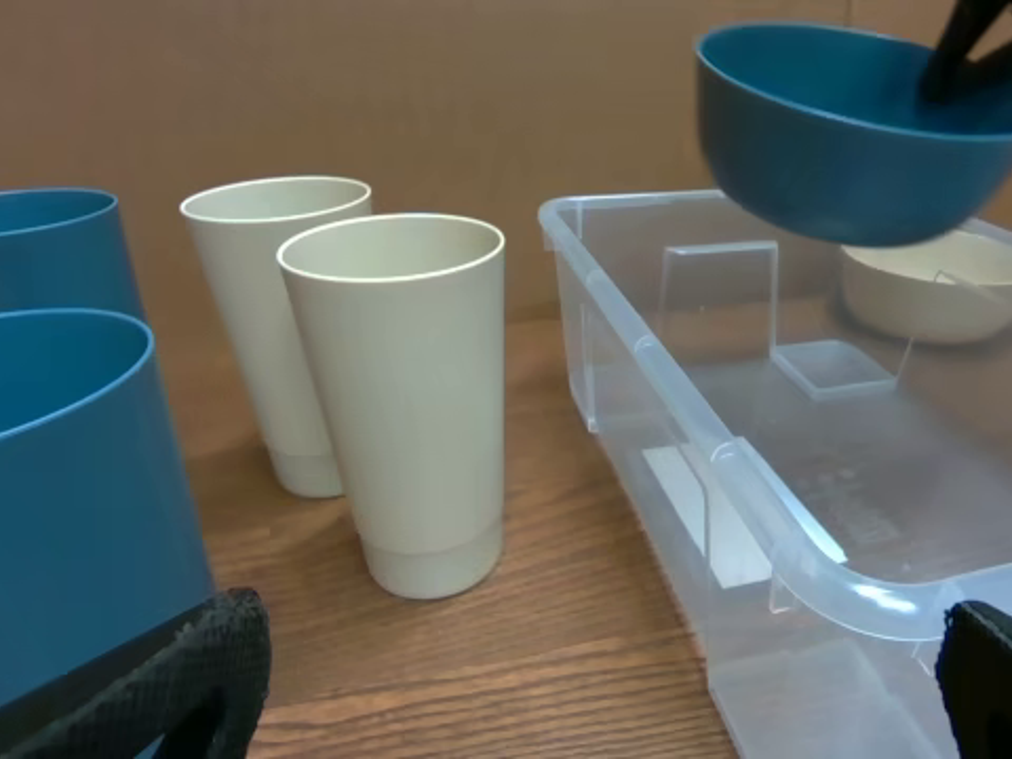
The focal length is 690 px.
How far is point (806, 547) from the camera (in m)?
0.178
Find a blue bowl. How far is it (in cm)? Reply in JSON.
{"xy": [867, 167], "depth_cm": 28.7}
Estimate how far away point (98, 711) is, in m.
0.064
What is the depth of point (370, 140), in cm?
53.0
